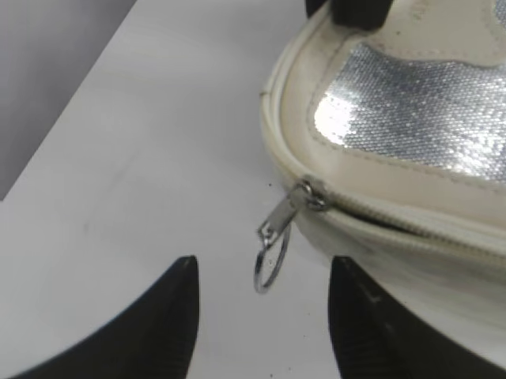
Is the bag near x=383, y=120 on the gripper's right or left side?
right
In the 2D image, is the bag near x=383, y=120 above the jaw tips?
yes
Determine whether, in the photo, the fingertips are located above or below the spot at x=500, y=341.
above
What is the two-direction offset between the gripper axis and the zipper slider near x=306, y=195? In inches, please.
right: 0.5 in and up: 1.2 in
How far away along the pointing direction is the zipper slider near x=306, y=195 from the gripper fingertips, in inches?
0.3 in
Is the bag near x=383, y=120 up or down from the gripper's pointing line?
up
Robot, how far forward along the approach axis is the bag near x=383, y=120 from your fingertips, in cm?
2.4 cm
